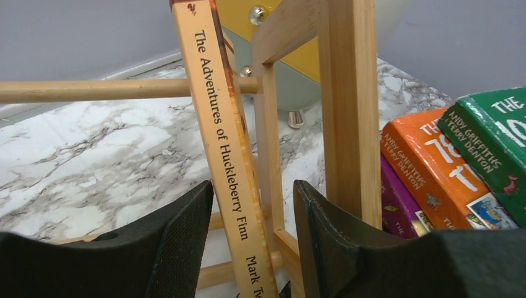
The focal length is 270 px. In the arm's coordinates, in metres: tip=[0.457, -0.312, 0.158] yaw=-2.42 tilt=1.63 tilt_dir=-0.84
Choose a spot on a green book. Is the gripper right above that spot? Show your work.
Green book: at (482, 122)
Where the gripper would land: (230, 273)
Error right in the picture ≈ 0.116 m
Error up in the picture ≈ 0.018 m
Picture right, in the arm's axes = (cos(yaw), sin(yaw)) = (cos(-2.42), sin(-2.42)) = (-0.751, -0.661)
Picture up, in the arm's axes = (-sin(yaw), cos(yaw)) = (0.661, -0.751)
Move = error right × picture right + error up × picture up = 0.116 × (-0.751, -0.661) + 0.018 × (0.661, -0.751) = (-0.075, -0.090) m
Goal = tip + move = (0.457, -0.312) + (-0.075, -0.090) = (0.382, -0.402) m
Distance to move = √((-0.075)² + (-0.090)²) = 0.117 m
Lined up (within 0.02 m)? 0.117 ≥ 0.02, so no
